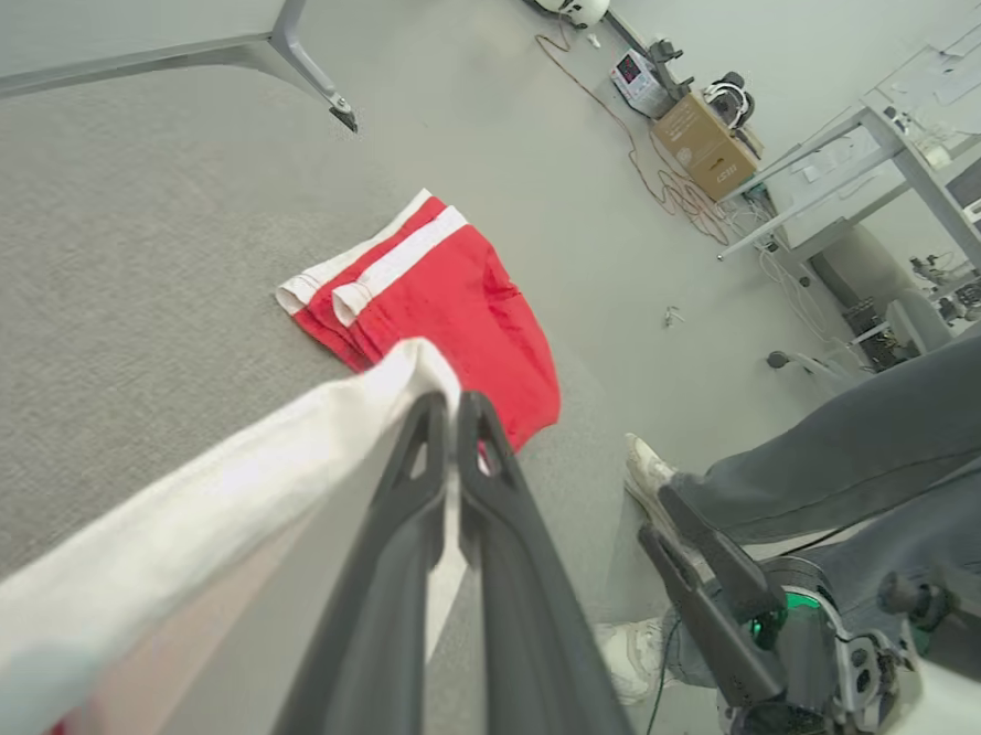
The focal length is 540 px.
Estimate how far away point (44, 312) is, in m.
0.23
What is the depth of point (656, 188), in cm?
231.9
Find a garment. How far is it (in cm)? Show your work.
Pixel: (417, 285)
Edges: (357, 246), (539, 428)
Apparent size = sqrt((539 - 357)**2 + (428 - 246)**2) = 257 px
Actual size ~ 16.0 cm
Depth = focal length * actual size / apparent size = 540 * 16.0 / 257 = 33.6 cm
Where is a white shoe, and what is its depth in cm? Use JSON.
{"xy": [628, 641], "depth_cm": 74.8}
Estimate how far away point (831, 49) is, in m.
2.62
